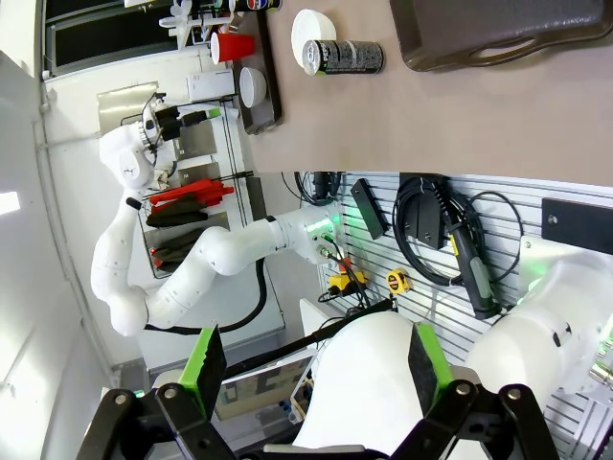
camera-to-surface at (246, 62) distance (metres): 1.0
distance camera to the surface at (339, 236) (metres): 1.0
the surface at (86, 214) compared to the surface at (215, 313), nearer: surface at (86, 214)
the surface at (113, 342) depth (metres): 4.1
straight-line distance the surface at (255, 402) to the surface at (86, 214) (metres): 3.7
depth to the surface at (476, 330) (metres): 0.6
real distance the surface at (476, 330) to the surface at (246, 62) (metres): 1.0
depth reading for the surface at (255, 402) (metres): 1.3
